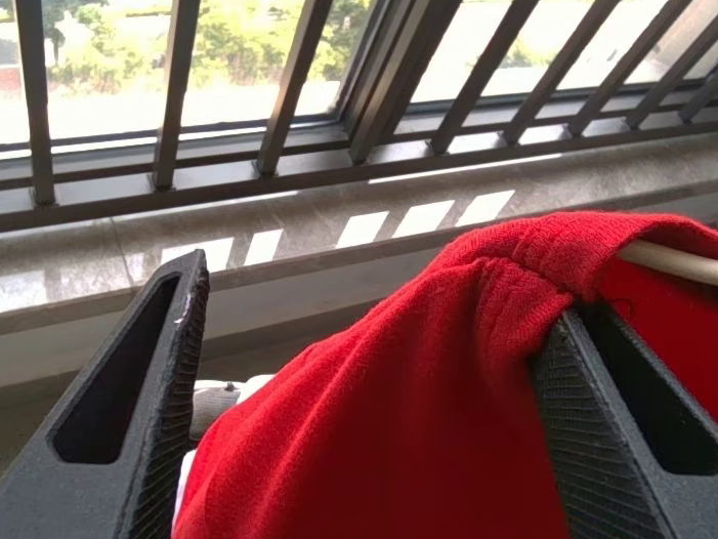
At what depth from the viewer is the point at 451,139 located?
2.996ft

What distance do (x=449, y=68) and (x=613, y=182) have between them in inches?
15.87

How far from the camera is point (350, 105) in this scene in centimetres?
87.9

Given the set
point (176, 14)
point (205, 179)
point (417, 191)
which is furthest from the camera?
point (417, 191)

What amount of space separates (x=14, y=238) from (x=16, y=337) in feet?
0.360

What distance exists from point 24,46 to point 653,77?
37.01 inches

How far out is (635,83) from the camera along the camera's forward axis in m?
1.124

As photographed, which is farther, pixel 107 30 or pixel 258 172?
pixel 258 172

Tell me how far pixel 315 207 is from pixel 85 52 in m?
0.348

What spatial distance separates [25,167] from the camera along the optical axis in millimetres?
676

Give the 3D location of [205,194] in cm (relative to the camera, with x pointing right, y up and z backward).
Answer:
(-18.0, 8.8, -76.9)

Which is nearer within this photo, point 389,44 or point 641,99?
point 389,44

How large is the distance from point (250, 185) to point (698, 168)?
858mm

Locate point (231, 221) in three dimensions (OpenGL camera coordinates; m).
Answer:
(-0.157, 0.059, -0.814)

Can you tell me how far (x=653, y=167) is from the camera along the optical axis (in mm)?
1192

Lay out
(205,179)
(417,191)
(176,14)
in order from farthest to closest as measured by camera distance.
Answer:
1. (417,191)
2. (205,179)
3. (176,14)

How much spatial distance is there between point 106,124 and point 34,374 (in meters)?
0.327

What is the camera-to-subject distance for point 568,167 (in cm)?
110.6

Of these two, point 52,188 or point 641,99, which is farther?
point 641,99

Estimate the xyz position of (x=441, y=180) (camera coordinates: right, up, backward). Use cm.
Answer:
(11.8, 12.9, -98.8)

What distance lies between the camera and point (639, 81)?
44.03 inches

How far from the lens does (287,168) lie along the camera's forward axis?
0.816 metres

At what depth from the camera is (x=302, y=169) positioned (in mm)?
822
